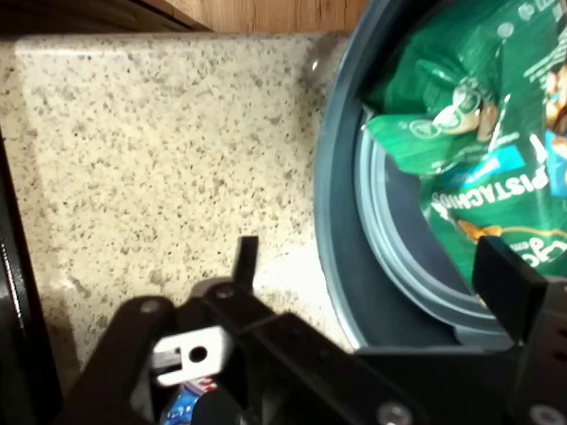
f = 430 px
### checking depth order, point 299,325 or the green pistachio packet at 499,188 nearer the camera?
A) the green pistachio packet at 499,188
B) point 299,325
B) point 299,325

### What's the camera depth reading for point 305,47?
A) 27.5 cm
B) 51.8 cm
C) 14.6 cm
A) 27.5 cm

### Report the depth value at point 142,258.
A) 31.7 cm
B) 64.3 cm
A) 31.7 cm

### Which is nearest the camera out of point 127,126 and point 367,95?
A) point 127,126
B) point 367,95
B) point 367,95

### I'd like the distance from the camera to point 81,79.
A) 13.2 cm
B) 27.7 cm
B) 27.7 cm

